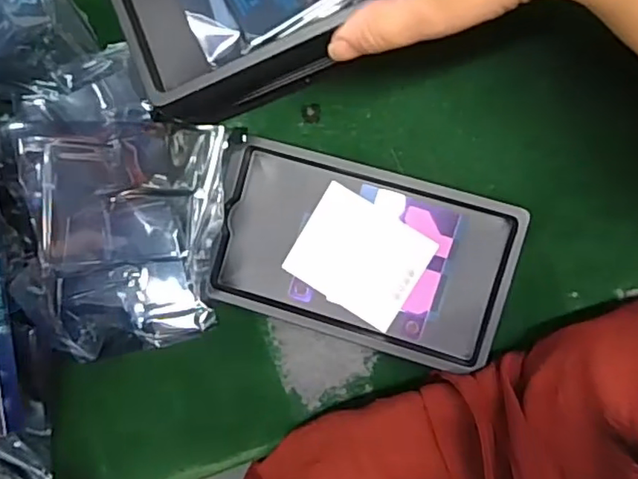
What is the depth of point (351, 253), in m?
0.310
